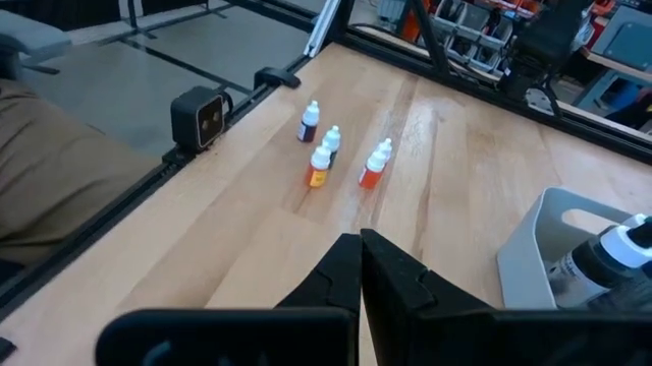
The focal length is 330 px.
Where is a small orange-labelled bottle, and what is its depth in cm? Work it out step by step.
Position in the image: (320, 161)
Edges: (312, 188), (324, 145)
Size in pixels = √((324 - 312)² + (188 - 145)²) = 45 px
Physical size ≈ 4.4 cm
Distance = focal length × physical size / size in pixels = 330 × 4.4 / 45 = 32.3 cm
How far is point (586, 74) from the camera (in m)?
2.050
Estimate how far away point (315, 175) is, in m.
0.316
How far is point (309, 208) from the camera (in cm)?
30.6
